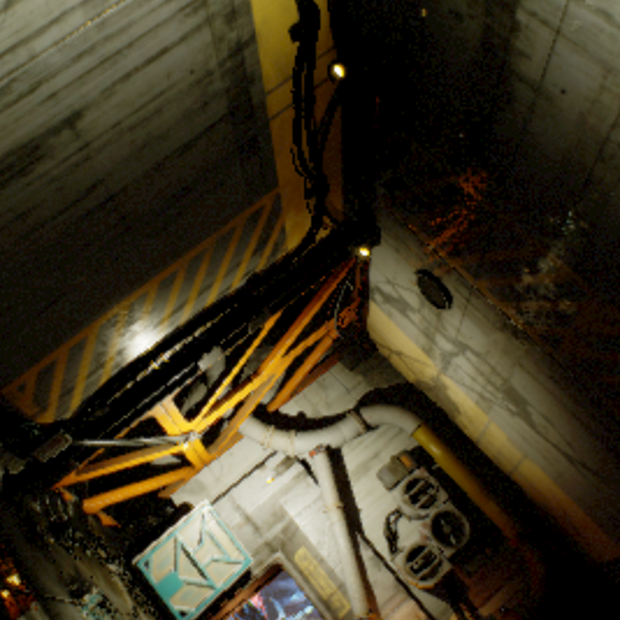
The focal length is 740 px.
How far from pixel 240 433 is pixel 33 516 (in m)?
6.34

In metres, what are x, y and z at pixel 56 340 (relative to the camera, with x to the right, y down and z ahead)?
(-3.14, 0.37, 8.82)

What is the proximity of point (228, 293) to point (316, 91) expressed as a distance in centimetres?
348

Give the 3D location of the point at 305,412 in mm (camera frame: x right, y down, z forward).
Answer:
(-208, 2301, 16899)

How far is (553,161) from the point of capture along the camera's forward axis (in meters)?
8.08

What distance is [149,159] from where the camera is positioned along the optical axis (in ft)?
25.1

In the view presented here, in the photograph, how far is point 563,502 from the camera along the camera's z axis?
14224 millimetres

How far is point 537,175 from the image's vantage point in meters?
8.45

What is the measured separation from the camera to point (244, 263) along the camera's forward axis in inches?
423

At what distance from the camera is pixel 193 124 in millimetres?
7731

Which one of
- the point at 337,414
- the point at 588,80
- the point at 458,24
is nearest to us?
the point at 588,80

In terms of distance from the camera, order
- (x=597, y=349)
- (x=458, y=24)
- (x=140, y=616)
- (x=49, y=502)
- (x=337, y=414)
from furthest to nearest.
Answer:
(x=337, y=414), (x=140, y=616), (x=49, y=502), (x=597, y=349), (x=458, y=24)

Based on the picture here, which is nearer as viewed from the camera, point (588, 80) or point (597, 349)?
point (588, 80)

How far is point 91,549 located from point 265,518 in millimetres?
4255

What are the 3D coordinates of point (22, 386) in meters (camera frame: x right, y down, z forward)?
(-3.66, 0.96, 9.02)

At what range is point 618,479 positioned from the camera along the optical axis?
38.5 feet

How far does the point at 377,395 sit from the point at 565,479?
186 inches

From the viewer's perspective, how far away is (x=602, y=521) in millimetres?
13296

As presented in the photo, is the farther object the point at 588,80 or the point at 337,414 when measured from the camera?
the point at 337,414

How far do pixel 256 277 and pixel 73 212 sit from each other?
4.15 meters

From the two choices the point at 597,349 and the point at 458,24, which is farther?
the point at 597,349

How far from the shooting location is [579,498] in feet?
44.1

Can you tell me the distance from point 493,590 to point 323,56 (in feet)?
37.1
